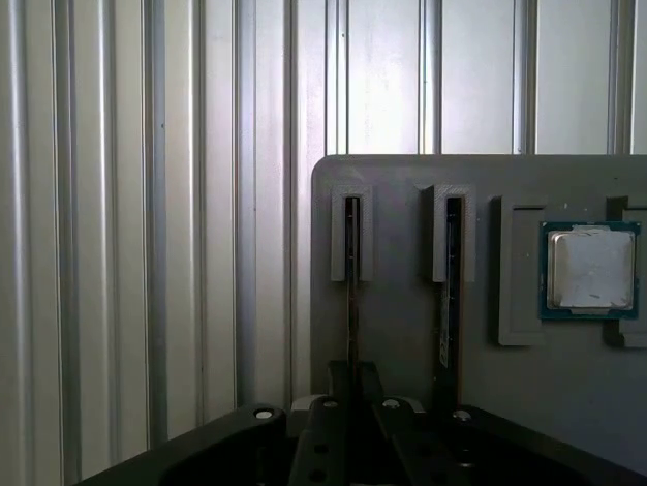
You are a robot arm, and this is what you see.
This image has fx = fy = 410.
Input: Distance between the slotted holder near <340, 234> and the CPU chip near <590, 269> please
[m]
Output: 0.094
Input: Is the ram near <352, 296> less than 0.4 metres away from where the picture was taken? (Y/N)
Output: Y
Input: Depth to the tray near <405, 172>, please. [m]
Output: 0.164
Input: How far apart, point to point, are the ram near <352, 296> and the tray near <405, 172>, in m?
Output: 0.054
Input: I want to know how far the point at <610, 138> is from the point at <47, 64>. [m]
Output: 0.242
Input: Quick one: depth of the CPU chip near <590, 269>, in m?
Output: 0.151
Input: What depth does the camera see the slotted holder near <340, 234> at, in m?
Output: 0.150
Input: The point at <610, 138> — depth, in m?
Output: 0.167
